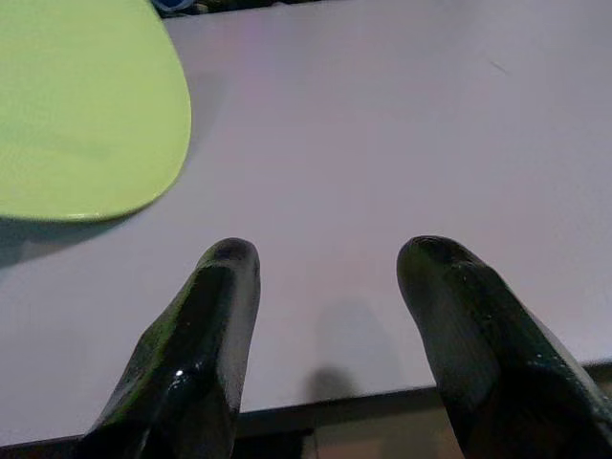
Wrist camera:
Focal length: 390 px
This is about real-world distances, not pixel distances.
line length the spot at (x=231, y=227) to the spot at (x=211, y=227): 11 millimetres.
camera range to the spot at (x=413, y=180): 209 millimetres.
the spot at (x=300, y=336) distance to camera: 142 millimetres.
extra camera distance the spot at (x=501, y=75) compared to the spot at (x=134, y=254): 112 millimetres.
farther of the spot at (x=231, y=227) and the spot at (x=561, y=272): The spot at (x=231, y=227).
camera range to the spot at (x=211, y=227): 196 millimetres.
the spot at (x=300, y=336)–the spot at (x=561, y=272) distance: 109 millimetres.
